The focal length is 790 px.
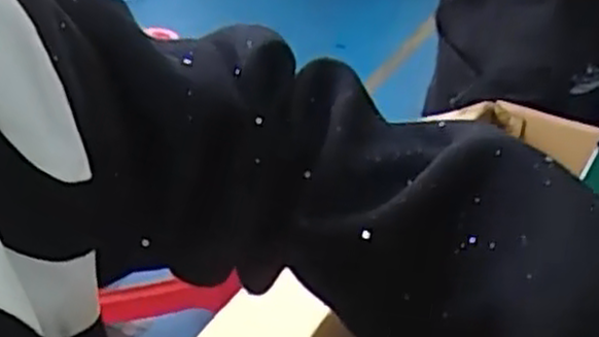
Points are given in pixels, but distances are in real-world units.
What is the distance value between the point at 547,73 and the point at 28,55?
2.510ft

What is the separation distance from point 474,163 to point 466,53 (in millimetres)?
669

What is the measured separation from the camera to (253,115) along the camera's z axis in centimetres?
31.8

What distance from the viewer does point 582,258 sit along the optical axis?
10.67 inches

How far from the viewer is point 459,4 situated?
905 millimetres

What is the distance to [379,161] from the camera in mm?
325

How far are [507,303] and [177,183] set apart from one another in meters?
0.125

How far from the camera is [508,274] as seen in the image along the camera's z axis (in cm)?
28.0

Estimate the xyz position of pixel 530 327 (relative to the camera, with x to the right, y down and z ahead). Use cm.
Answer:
(8.1, 5.6, 27.8)

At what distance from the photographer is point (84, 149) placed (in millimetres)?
251

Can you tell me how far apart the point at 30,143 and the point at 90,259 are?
5.1cm

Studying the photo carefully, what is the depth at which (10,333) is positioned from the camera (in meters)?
0.224

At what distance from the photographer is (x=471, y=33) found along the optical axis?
919mm

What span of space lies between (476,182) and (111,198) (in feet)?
0.435

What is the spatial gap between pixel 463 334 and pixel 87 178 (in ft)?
0.482

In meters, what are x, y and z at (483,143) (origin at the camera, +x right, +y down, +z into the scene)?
(0.068, -0.009, 0.298)

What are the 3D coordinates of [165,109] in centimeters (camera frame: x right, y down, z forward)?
(-4.8, -2.1, 28.2)

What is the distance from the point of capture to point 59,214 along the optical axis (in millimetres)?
250
